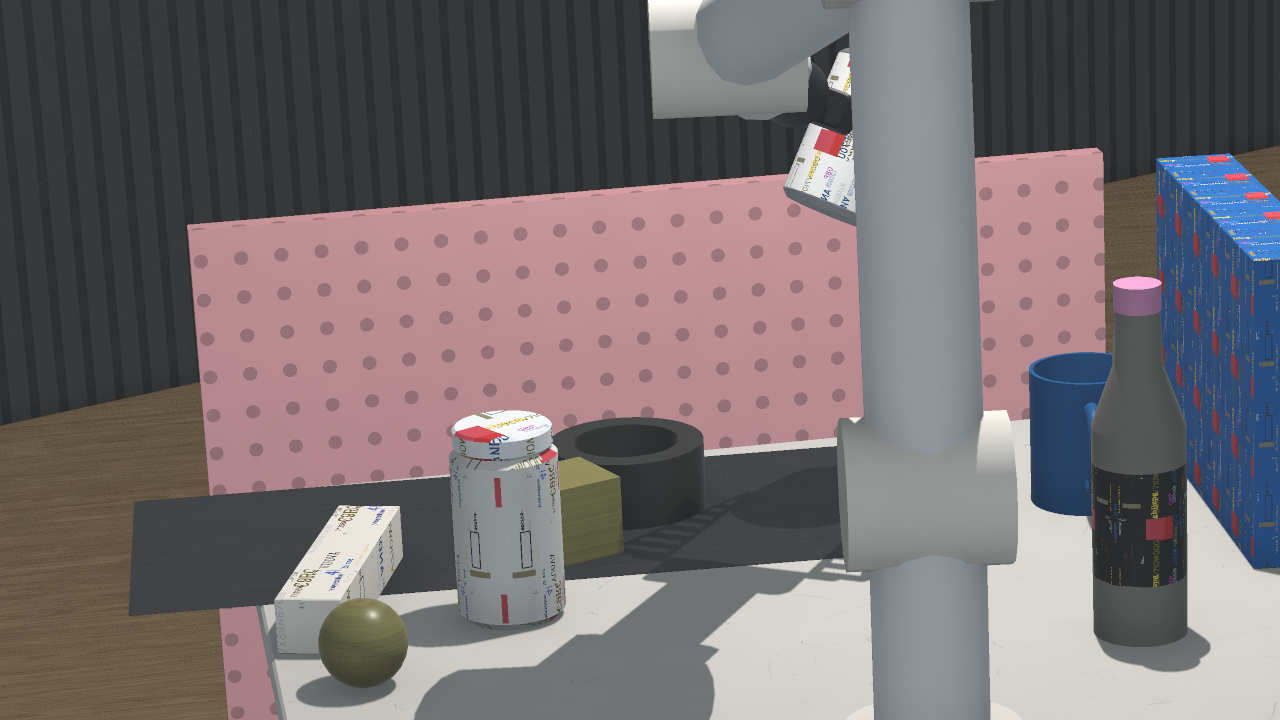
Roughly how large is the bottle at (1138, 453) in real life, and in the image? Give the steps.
Real span ≈ 23.6 cm
Edges: (1137, 277), (1140, 646)
Span in pixels = sqrt((1140 - 1137)^2 + (646 - 277)^2) = 369 px
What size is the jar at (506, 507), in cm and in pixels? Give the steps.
Real span ≈ 14.3 cm
Edges: (500, 411), (514, 629)
Span in pixels = sqrt((514 - 500)^2 + (629 - 411)^2) = 218 px
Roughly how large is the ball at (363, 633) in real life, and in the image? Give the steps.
Real span ≈ 5.6 cm
Edges: (363, 598), (363, 687)
Span in pixels = 687 - 598 = 89 px
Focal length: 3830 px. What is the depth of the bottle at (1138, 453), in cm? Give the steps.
Depth = focal length * real span / span in pixels = 3830 * 23.6 / 369 = 245.0 cm
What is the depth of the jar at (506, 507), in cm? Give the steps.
Depth = focal length * real span / span in pixels = 3830 * 14.3 / 218 = 251.2 cm
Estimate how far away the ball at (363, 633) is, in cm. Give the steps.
Depth = focal length * real span / span in pixels = 3830 * 5.6 / 89 = 241.0 cm
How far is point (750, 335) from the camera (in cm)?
319.9
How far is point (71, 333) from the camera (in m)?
5.95
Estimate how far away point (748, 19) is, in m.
2.26
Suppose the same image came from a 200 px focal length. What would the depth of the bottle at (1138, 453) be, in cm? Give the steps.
Depth = focal length * real span / span in pixels = 200 * 23.6 / 369 = 12.8 cm
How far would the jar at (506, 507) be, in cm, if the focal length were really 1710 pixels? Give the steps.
Depth = focal length * real span / span in pixels = 1710 * 14.3 / 218 = 112.2 cm
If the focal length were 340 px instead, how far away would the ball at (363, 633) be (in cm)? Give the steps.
Depth = focal length * real span / span in pixels = 340 * 5.6 / 89 = 21.4 cm
